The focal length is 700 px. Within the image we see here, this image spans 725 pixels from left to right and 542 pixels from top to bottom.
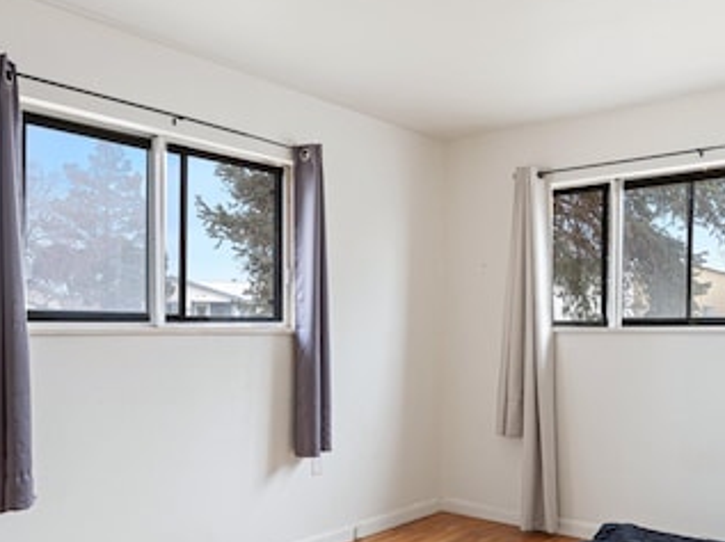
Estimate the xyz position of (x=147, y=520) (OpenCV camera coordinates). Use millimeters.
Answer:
(-987, 1168, 3276)

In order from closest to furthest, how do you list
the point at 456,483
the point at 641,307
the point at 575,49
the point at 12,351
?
the point at 12,351 < the point at 575,49 < the point at 641,307 < the point at 456,483

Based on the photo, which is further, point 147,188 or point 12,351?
point 147,188

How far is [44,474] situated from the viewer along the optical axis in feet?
9.73

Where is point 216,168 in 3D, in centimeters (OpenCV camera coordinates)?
(-74, -52, 381)

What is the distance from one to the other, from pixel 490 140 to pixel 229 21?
219 centimetres

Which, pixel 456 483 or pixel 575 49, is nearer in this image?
pixel 575 49

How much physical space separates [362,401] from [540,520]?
4.55 ft

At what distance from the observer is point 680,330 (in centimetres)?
385

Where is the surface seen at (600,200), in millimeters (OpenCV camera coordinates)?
(1521, -443, 4357)

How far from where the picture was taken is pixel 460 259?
494 cm

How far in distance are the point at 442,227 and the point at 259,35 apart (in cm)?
212

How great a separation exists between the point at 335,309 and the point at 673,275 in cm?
203

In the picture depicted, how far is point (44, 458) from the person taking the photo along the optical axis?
297 cm

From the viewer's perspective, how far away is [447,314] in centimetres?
499

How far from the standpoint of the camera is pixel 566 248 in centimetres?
449

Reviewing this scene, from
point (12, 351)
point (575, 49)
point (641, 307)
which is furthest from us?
point (641, 307)

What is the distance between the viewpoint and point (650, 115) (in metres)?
4.07

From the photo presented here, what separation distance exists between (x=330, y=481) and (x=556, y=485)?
1.43 metres

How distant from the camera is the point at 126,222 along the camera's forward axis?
3411 millimetres

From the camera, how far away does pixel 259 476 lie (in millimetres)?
3771

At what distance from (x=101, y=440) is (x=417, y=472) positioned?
2.31 metres

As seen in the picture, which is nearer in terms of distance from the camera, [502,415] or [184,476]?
[184,476]
